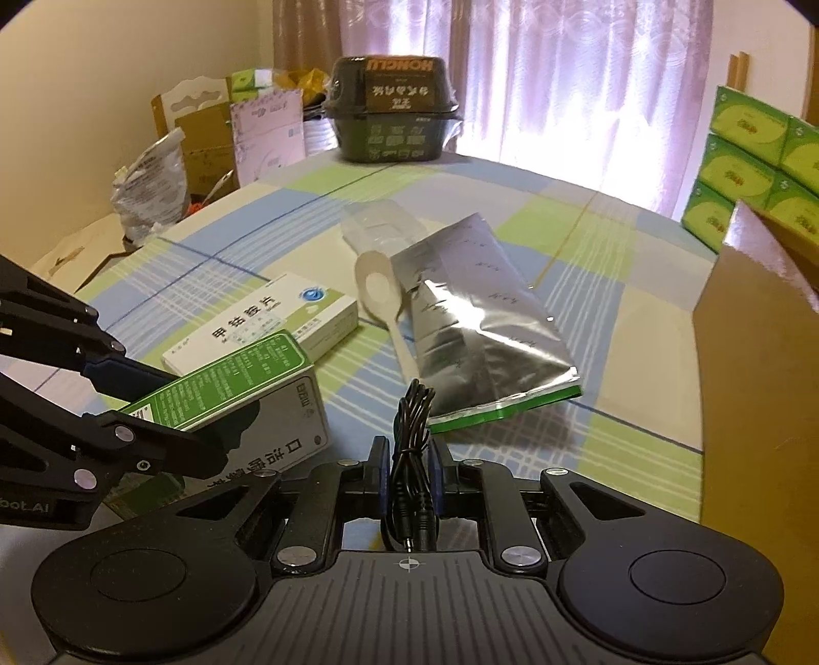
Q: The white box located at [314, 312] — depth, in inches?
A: 9.6 in.
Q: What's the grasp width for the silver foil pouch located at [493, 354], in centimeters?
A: 7.4 cm.
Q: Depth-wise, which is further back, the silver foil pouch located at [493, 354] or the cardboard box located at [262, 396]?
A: The silver foil pouch.
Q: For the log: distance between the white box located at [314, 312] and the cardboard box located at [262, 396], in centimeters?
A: 11.2 cm.
